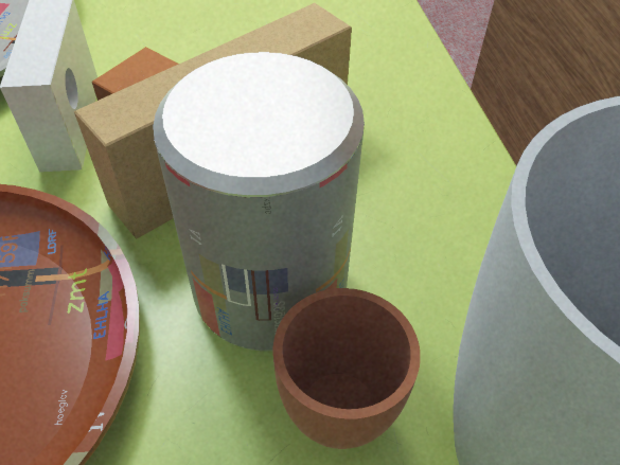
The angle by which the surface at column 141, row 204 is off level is 90 deg.
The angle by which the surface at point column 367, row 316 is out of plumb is 2 deg.
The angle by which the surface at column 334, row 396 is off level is 0 deg.
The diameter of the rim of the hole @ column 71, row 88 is 2.2 cm.
